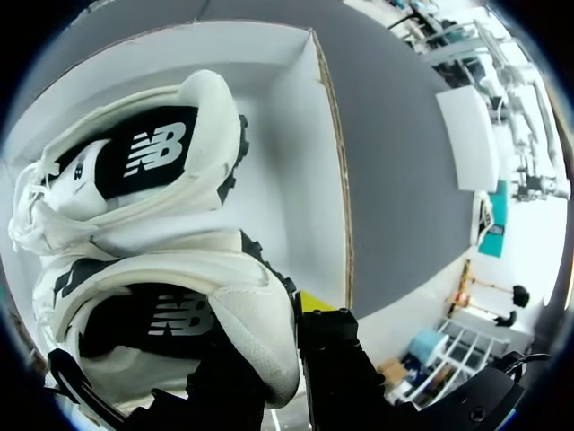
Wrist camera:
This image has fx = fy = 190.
Q1. Hey, which is nearer the camera, point <323, 151> or point <434, 301>? Use a full sentence.
A1. For point <323, 151> versus point <434, 301>, closer to the camera is point <323, 151>.

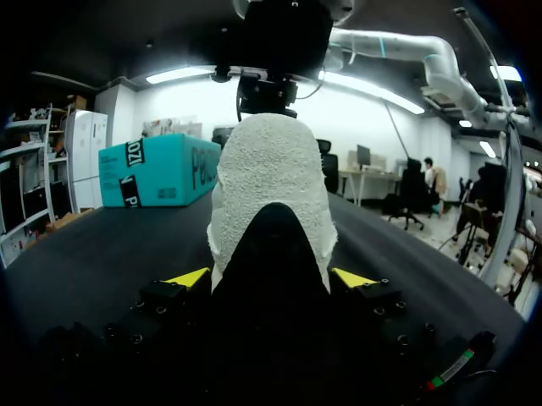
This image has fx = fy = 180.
Q2. Hey, which is nearer the camera, point <332, 98> or point <259, 188>? Use a full sentence.
A2. For point <332, 98> versus point <259, 188>, closer to the camera is point <259, 188>.

